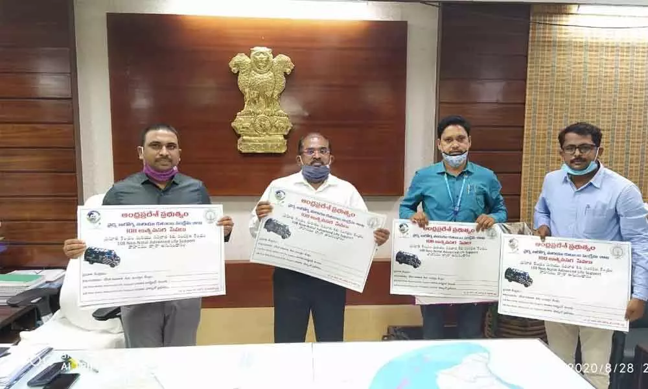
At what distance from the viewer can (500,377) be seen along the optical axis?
4.42ft

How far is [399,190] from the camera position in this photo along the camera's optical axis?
10.5 feet

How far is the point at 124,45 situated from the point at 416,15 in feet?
7.06

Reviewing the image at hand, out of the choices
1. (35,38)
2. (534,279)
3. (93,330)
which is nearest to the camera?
(534,279)

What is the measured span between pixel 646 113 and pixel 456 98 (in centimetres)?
147

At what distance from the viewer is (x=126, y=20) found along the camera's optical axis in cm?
290

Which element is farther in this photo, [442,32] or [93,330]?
[442,32]

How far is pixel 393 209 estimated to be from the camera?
10.7ft

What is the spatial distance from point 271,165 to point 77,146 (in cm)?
141

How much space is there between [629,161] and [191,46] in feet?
11.3

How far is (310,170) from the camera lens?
82.4 inches

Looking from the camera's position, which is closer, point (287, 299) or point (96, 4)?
point (287, 299)

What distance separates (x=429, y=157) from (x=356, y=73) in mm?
869

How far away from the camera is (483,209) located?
6.82 ft

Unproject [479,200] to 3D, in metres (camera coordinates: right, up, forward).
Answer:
(0.78, -0.03, 2.05)

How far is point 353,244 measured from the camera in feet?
6.39

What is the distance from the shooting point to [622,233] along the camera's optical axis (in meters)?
1.88

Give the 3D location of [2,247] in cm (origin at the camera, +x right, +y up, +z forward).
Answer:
(-231, -38, 294)

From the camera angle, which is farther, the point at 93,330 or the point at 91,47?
the point at 91,47

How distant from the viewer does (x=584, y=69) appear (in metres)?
3.04

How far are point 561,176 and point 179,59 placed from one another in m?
2.58

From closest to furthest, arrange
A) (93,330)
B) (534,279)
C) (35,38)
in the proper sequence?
(534,279)
(93,330)
(35,38)

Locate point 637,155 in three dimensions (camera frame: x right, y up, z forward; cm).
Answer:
(243, 30, 316)
